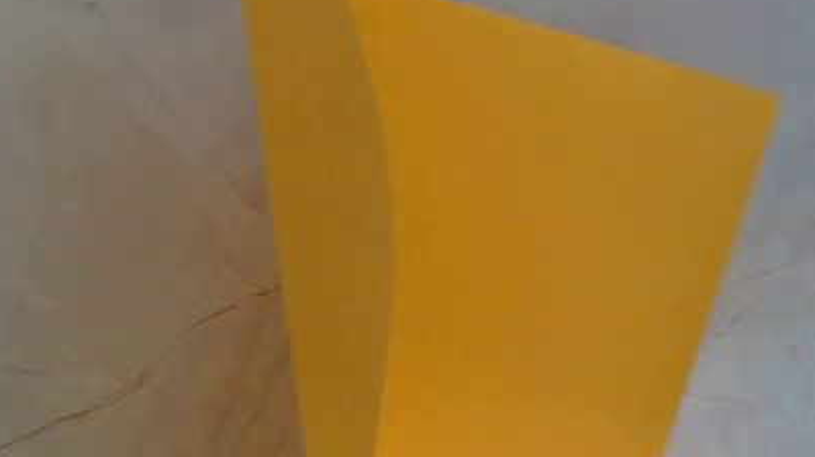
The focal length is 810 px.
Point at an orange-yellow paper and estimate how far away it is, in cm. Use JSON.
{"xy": [509, 194], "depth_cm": 11.2}
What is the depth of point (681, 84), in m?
0.111
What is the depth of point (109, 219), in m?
0.125
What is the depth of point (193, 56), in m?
0.133
